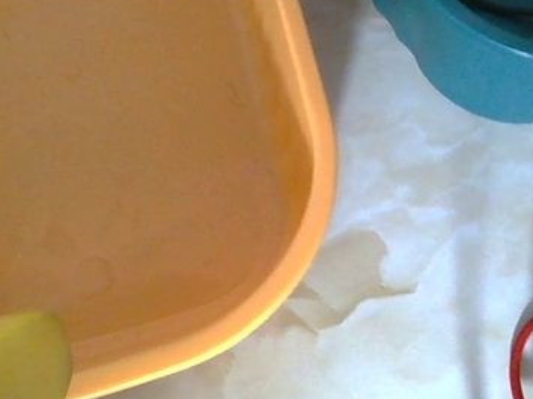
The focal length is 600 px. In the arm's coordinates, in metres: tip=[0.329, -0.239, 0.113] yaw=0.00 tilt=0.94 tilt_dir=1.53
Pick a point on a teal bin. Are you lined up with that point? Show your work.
Teal bin: pixel (511, 65)
Spot straight below the gripper: (334, 392)
Gap right in the image ≈ 0.046 m
Gap up in the image ≈ 0.081 m
Image right, in the arm's axes = (cos(yaw), sin(yaw)) = (cos(0.00), sin(0.00)) = (1.000, 0.000)
Image up, in the arm's axes = (-sin(yaw), cos(yaw)) = (0.000, 1.000)
Move = gap right × image right + gap up × image up = 0.046 × (1.000, 0.000) + 0.081 × (0.000, 1.000) = (0.046, 0.081) m
Goal = tip + move = (0.329, -0.239) + (0.046, 0.081) = (0.375, -0.158) m
Length of the move = √(0.046² + 0.081²) = 0.093 m
Lined up (within 0.02 m)? 0.093 ≥ 0.02, so no
